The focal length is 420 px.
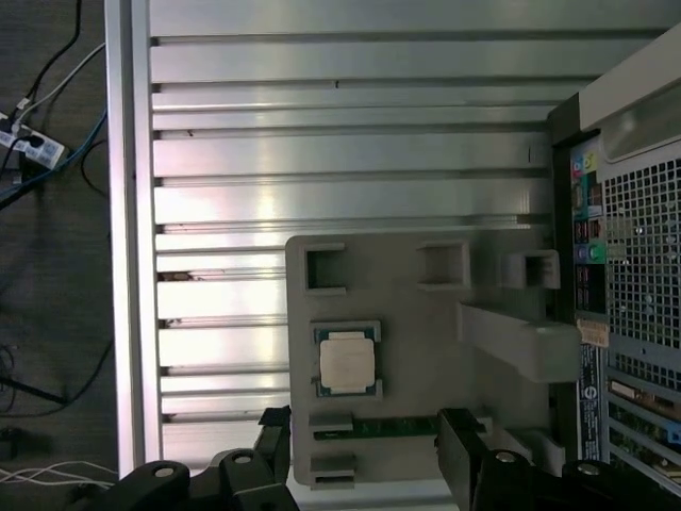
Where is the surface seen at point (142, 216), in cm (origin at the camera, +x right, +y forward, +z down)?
(-16.6, 35.0, -3.7)

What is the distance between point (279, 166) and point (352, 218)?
76 mm

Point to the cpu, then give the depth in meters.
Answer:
(348, 361), 0.334 meters

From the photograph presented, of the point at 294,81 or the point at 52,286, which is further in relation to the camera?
the point at 52,286

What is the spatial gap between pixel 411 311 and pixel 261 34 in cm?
26.6

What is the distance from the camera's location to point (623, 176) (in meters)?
0.283

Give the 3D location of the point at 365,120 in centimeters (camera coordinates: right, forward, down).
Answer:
(2.1, 35.7, -11.9)

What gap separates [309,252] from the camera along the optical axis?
0.320 meters

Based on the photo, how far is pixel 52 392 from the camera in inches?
45.69

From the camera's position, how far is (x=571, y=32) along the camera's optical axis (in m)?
0.362

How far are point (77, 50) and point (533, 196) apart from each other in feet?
4.344

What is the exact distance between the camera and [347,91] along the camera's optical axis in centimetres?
35.7

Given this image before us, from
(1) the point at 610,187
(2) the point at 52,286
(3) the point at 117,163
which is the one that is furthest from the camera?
(2) the point at 52,286

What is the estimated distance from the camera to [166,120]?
35.2 centimetres

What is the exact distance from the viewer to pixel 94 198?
116.1 centimetres

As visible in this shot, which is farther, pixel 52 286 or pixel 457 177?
pixel 52 286

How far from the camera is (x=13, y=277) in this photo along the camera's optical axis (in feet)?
3.803

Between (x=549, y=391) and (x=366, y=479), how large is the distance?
0.172 meters
